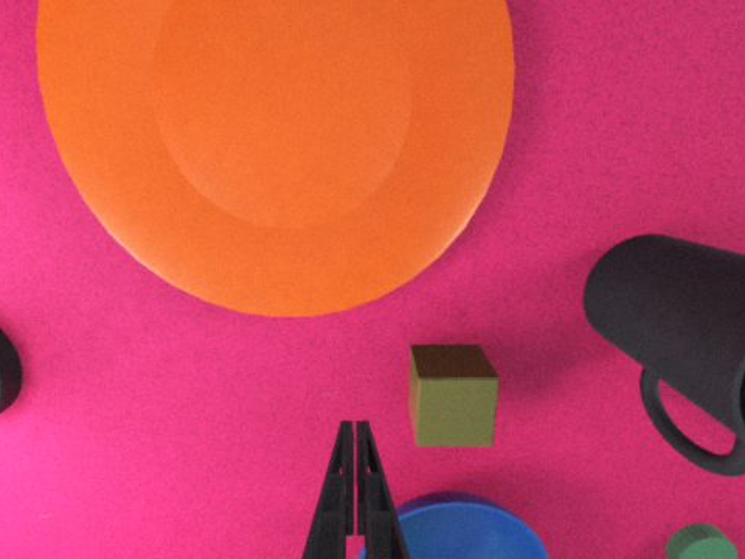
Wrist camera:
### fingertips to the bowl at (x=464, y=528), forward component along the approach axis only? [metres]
0.114

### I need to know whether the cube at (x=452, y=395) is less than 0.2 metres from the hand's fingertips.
Yes.

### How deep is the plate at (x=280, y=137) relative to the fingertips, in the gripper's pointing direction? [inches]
4.6

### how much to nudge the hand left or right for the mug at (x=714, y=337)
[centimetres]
15.0 to the right

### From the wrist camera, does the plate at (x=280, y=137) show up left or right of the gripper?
left

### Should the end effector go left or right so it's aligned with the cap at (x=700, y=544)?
right

